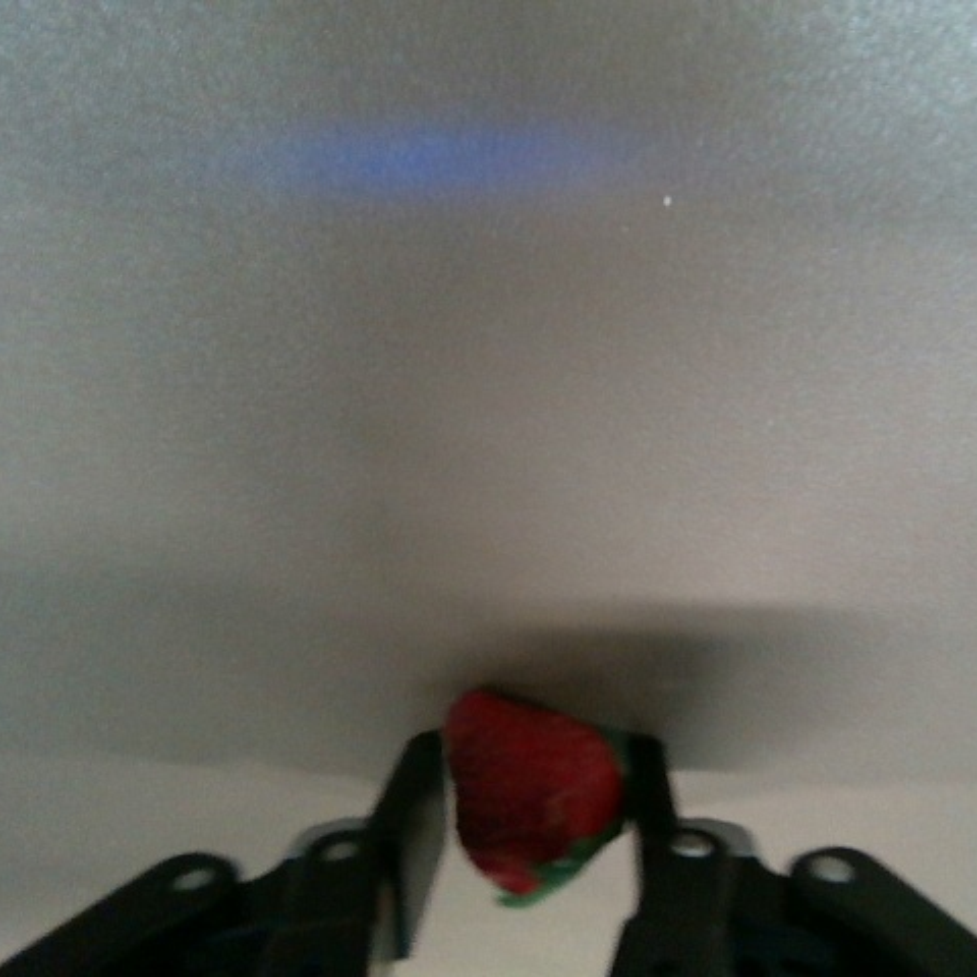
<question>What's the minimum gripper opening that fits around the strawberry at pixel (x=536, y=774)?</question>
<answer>About 29mm, judging by the image.</answer>
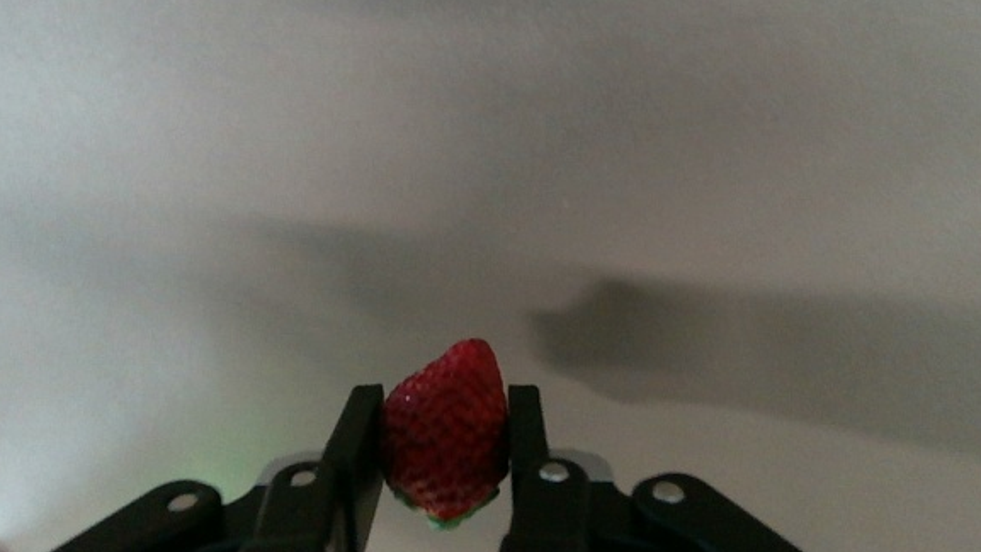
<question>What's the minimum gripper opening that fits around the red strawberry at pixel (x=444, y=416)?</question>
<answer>About 27mm, judging by the image.</answer>
